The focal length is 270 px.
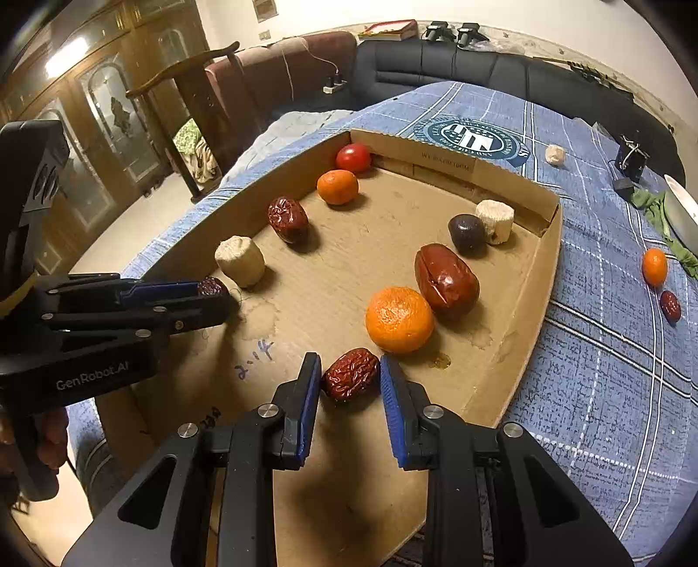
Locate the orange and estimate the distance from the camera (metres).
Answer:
(399, 319), 0.115 metres

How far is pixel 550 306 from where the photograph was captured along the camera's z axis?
13.4 centimetres

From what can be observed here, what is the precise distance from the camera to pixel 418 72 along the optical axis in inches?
37.06

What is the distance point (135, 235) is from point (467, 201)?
2.397 meters

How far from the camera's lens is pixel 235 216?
7.33 inches

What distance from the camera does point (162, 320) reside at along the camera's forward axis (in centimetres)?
9.9

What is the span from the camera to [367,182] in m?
0.222

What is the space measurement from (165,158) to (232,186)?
3062 millimetres

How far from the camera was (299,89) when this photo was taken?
3.759ft

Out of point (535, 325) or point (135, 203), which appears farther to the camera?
point (135, 203)

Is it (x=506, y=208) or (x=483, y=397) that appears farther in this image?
(x=506, y=208)

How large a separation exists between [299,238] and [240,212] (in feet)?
0.185

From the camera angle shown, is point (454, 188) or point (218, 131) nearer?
point (454, 188)

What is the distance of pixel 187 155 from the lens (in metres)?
1.672

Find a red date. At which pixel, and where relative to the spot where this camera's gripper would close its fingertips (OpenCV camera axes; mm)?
[351, 378], offset (1, 2, -17)

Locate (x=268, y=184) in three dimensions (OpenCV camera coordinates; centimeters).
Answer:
(-6.2, -8.5, 19.6)

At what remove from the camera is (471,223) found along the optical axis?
15.2cm

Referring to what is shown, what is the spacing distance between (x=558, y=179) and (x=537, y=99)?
99.3 centimetres

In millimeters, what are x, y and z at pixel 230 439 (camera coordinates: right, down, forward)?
(-35, 44, 65)
